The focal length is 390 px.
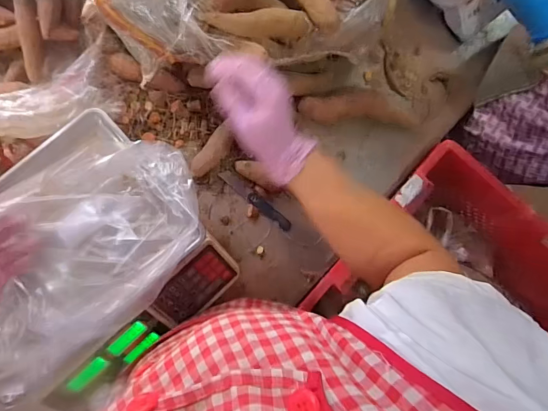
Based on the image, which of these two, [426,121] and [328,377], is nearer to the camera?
[328,377]

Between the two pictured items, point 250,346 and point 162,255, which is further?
point 162,255

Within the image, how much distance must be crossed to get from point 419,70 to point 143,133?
1.735 feet

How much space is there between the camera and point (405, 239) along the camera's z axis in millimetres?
431

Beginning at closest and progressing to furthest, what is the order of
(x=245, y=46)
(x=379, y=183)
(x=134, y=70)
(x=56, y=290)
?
(x=56, y=290) < (x=245, y=46) < (x=134, y=70) < (x=379, y=183)

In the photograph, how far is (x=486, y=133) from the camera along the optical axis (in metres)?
0.75

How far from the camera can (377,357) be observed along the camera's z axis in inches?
9.76

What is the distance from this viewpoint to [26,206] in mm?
486

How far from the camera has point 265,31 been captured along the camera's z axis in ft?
1.80

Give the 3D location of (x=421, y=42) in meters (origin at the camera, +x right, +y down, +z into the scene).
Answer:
(0.283, -0.313, 0.752)

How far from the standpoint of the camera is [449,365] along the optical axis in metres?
0.24

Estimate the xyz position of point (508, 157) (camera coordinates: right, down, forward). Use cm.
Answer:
(43.9, -9.1, 74.4)

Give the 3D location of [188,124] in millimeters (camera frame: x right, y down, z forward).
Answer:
(-145, -137, 640)

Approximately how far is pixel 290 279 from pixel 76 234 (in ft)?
1.14

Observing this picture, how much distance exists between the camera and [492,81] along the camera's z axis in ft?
2.41

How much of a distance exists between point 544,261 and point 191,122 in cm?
75.7

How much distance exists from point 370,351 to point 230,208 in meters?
0.43

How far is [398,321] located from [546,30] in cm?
42.5

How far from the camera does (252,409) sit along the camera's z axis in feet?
0.82

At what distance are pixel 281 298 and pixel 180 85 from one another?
0.40 metres

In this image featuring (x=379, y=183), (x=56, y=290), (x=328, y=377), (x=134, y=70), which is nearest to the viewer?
(x=328, y=377)

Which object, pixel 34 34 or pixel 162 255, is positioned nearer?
pixel 162 255

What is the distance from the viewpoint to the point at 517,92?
675mm
